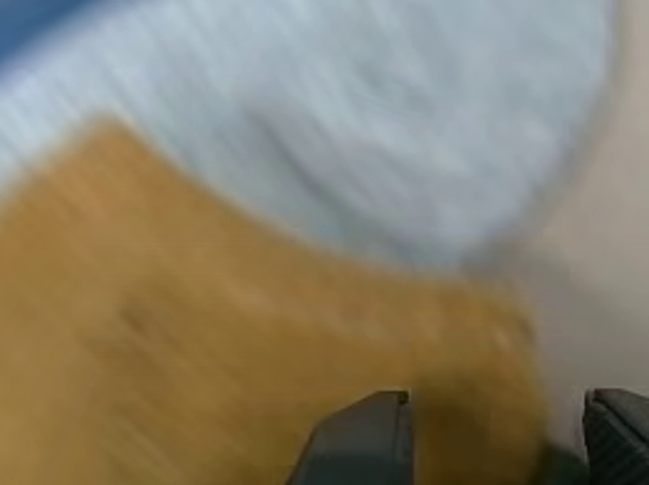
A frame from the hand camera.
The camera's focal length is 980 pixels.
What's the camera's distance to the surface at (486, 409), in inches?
3.9in
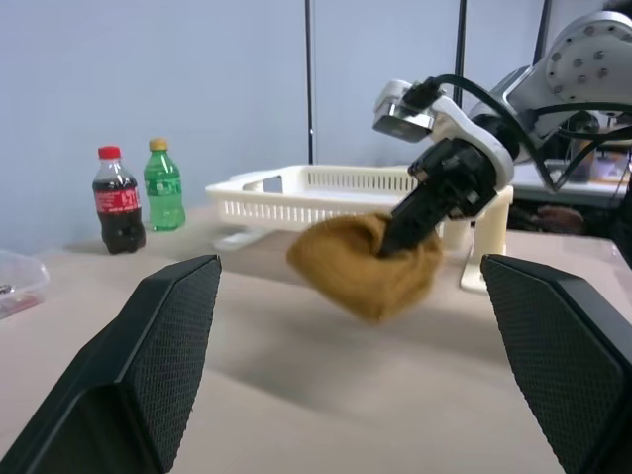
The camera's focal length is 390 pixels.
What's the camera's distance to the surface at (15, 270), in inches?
18.0in
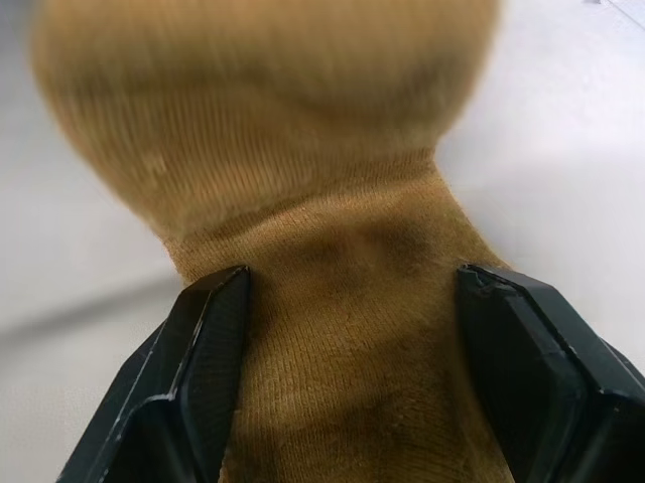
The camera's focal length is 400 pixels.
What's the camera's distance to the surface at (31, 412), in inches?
3.5in
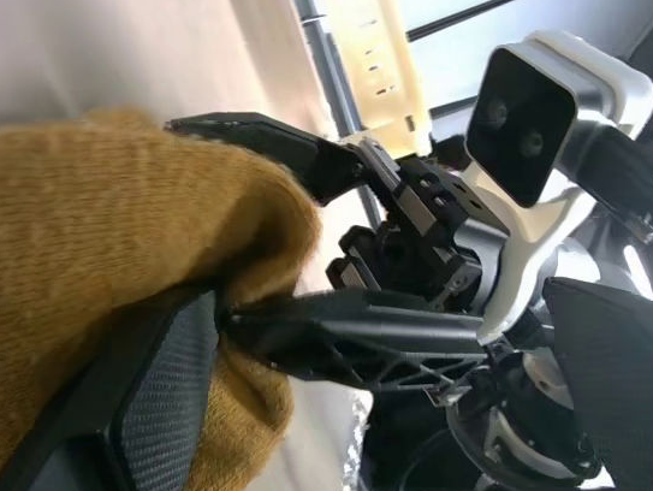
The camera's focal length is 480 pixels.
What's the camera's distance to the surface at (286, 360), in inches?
4.1in
